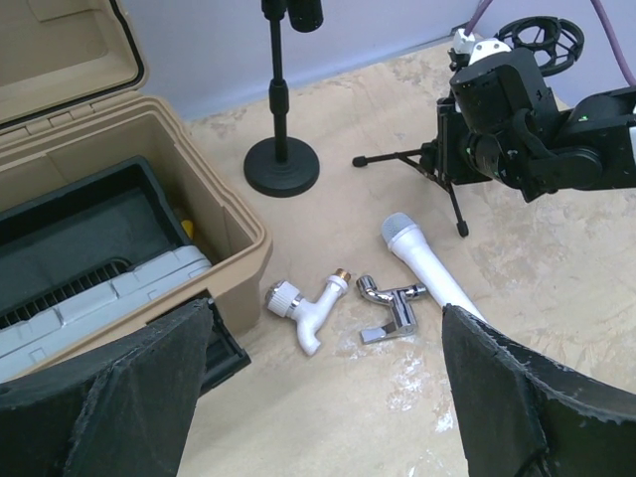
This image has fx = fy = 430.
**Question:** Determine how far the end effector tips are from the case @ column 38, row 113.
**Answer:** It measures 408 mm.

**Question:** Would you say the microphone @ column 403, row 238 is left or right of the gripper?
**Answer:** The answer is right.

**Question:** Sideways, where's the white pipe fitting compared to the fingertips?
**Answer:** Maybe 63 mm to the left.

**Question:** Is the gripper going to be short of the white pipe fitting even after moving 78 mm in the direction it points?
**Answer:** Yes

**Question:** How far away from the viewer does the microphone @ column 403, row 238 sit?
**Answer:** 535 mm, roughly.

